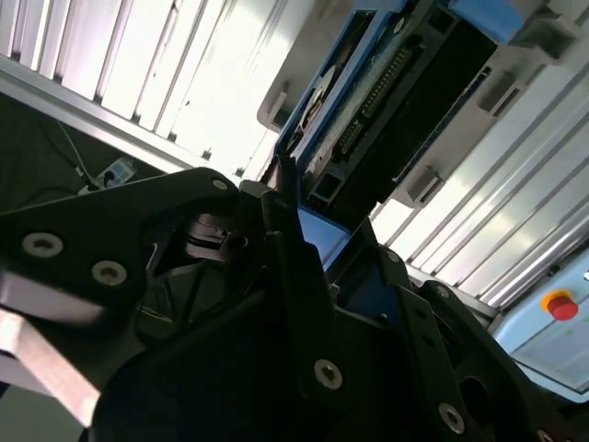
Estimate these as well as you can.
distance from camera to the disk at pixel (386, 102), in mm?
105 mm
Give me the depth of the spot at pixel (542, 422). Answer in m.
0.081 m
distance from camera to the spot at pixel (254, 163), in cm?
40.0 cm
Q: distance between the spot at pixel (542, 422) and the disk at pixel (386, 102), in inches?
3.4 in
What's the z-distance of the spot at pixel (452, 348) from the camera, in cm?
10.2 cm
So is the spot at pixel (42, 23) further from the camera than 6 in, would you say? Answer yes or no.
yes
